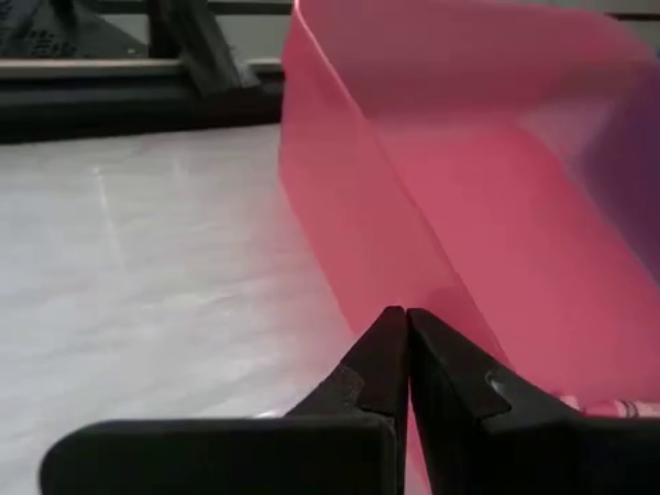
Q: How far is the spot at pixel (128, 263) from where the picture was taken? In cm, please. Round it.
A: 17 centimetres
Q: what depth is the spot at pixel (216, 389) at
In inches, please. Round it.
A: 6 inches
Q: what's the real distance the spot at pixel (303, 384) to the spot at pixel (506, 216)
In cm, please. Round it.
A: 14 centimetres
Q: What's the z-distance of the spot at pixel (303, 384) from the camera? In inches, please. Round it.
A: 6 inches
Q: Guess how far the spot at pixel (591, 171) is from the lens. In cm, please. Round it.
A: 26 centimetres
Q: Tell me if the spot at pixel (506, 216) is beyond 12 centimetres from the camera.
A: yes
